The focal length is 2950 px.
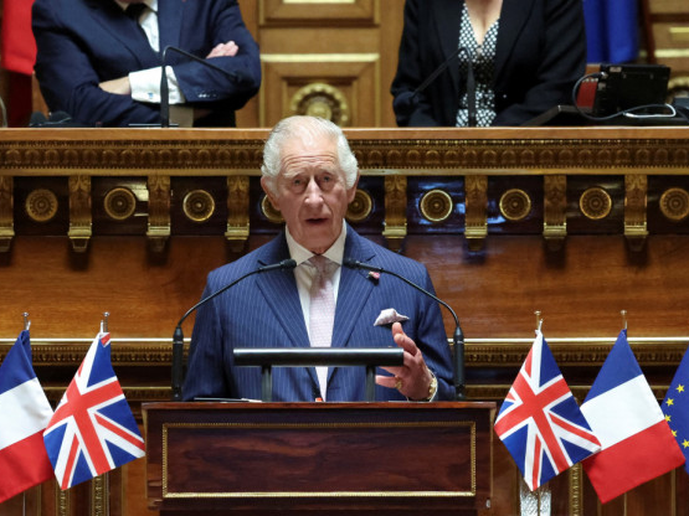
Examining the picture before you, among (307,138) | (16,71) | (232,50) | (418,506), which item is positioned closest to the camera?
(418,506)

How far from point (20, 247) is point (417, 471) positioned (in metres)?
3.24

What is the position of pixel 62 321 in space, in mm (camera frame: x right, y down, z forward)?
(-854, 194, 8941)

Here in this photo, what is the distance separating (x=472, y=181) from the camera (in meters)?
9.03

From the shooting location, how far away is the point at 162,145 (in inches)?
353

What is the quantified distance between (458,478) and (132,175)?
3209 millimetres

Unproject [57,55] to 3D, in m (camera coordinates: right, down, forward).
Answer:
(-0.98, -0.69, 10.08)

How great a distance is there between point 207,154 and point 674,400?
5.29 feet

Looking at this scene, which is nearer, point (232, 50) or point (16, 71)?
point (232, 50)

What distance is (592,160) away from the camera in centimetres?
901

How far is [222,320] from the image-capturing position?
25.2ft

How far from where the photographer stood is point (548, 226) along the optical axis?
9.00 meters

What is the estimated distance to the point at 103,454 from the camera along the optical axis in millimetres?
8208

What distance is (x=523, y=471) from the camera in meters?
8.13

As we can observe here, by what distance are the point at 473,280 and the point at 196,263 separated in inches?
33.5

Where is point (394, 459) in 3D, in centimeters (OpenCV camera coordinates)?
(10, 41, 600)

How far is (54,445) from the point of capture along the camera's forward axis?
26.9 feet

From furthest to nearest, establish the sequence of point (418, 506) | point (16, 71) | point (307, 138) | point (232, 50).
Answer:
1. point (16, 71)
2. point (232, 50)
3. point (307, 138)
4. point (418, 506)

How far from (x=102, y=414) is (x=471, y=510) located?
7.70 ft

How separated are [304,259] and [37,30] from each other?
269 centimetres

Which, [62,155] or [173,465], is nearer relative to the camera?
[173,465]

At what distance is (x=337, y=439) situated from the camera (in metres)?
6.01
